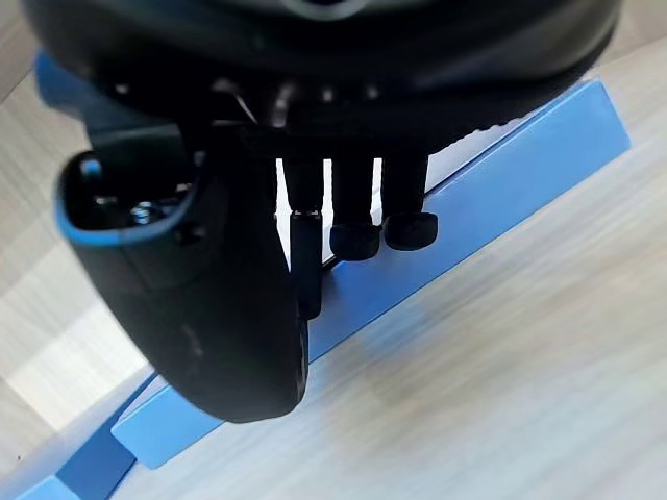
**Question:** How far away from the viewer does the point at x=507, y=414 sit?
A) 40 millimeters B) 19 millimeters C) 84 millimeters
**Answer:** C

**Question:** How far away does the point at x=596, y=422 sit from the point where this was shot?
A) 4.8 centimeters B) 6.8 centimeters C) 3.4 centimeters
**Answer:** B

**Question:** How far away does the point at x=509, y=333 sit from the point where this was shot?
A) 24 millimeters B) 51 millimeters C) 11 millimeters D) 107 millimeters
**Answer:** D

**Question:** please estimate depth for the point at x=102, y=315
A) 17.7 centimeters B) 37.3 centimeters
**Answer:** B

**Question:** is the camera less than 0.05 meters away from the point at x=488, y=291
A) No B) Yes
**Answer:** A

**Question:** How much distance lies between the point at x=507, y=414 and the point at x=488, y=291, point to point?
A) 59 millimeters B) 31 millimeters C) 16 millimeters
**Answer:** A

